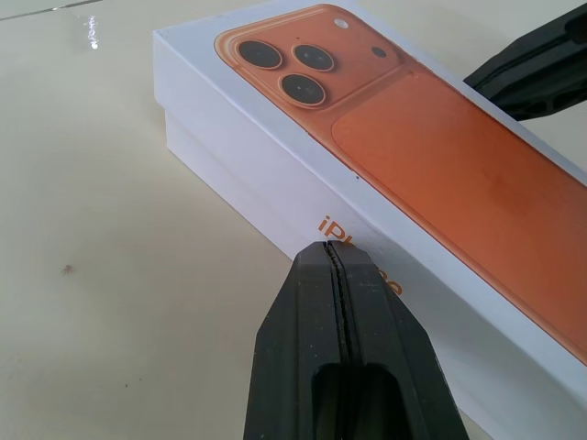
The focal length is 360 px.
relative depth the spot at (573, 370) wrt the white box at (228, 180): -0.045 m
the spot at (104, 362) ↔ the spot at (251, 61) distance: 0.096 m
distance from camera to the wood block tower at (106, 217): no wood block tower in this image
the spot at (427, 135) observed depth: 0.116 m
